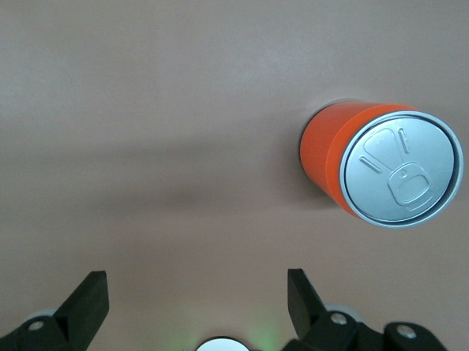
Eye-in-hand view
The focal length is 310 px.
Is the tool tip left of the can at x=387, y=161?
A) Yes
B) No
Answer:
A
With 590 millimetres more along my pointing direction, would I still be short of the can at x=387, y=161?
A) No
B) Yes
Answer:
A
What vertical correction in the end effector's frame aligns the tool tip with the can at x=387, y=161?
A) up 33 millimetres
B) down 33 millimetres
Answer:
A
